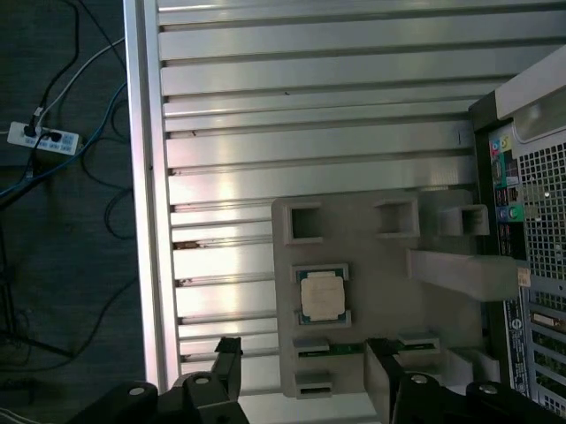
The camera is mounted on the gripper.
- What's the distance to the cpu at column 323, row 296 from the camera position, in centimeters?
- 35.1cm
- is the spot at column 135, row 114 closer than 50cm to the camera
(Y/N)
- Y
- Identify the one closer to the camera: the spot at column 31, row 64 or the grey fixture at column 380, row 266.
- the grey fixture at column 380, row 266
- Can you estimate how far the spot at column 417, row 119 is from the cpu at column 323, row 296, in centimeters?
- 22.0cm
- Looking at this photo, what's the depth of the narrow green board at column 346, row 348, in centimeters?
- 35.7cm
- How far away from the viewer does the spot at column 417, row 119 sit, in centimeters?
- 38.6cm
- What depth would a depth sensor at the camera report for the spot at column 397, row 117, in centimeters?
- 38.4cm
